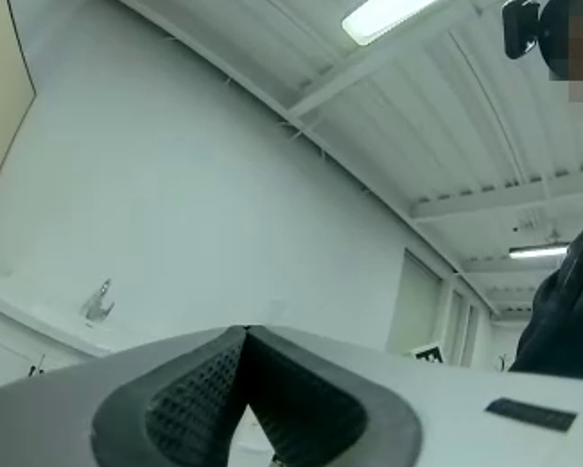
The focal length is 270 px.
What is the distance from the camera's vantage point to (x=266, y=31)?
166.7cm

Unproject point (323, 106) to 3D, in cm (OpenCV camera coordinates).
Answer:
(31.0, -110.8, 225.8)

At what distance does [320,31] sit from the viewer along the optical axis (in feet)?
5.182

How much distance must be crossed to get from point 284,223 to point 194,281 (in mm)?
877

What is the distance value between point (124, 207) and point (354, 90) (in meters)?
1.911

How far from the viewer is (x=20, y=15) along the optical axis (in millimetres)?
819

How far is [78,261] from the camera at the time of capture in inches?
50.77

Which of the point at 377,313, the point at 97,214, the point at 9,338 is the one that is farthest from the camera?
the point at 377,313

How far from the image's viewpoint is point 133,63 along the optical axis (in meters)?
1.511

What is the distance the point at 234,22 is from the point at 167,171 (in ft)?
4.086

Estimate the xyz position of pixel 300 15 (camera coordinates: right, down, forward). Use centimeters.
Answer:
(11.0, -145.1, 149.7)

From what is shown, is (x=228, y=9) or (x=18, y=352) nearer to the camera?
(x=18, y=352)

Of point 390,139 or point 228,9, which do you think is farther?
point 390,139

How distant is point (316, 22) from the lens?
59.91 inches

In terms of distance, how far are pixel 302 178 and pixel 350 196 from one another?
680mm

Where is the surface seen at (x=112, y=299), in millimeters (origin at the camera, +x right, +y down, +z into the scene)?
(-1049, 423, 1406)

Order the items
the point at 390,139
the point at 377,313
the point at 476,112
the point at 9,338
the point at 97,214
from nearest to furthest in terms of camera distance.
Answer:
1. the point at 9,338
2. the point at 97,214
3. the point at 476,112
4. the point at 390,139
5. the point at 377,313

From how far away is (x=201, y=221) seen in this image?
1.806 m

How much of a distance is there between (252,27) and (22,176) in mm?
1866

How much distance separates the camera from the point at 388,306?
10.269 ft

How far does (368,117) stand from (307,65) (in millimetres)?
708

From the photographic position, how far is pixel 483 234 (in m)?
3.424

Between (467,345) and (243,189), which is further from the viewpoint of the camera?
(467,345)
